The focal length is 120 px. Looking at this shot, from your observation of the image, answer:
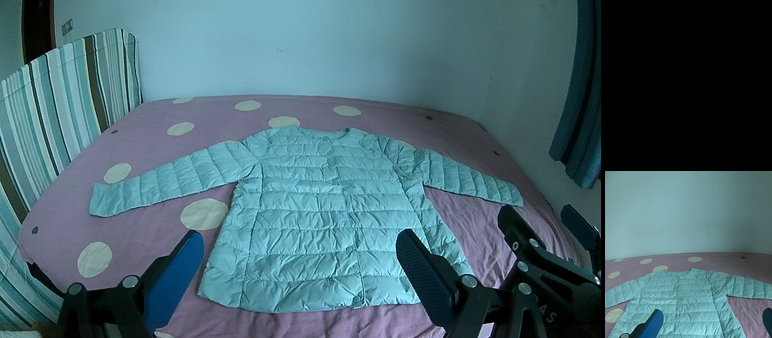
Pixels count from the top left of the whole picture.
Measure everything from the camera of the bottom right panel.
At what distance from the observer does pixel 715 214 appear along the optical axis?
0.976 metres

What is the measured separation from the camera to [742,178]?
33.33 inches

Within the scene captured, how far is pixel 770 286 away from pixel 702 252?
0.644m

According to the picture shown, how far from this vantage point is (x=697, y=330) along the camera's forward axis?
32.8 cm

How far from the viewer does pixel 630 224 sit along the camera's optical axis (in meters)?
1.049

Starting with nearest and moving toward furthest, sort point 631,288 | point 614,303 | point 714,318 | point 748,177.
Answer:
point 714,318 < point 614,303 < point 631,288 < point 748,177

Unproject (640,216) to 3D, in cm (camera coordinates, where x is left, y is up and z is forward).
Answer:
(44.1, 35.0, 102.1)

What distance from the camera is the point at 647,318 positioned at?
39.0 cm

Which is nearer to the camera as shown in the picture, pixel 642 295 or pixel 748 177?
pixel 642 295

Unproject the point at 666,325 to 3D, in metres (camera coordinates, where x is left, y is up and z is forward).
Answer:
(0.082, -0.226, 0.352)

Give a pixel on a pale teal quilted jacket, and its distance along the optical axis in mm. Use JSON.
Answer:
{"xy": [683, 312], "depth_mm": 420}

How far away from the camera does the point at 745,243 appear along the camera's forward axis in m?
1.027

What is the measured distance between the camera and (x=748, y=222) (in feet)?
3.164

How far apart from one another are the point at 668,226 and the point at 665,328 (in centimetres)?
84.6

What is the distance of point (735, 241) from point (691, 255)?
399 millimetres

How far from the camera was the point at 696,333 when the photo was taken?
316 mm

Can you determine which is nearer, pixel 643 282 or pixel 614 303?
pixel 614 303

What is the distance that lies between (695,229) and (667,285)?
584mm
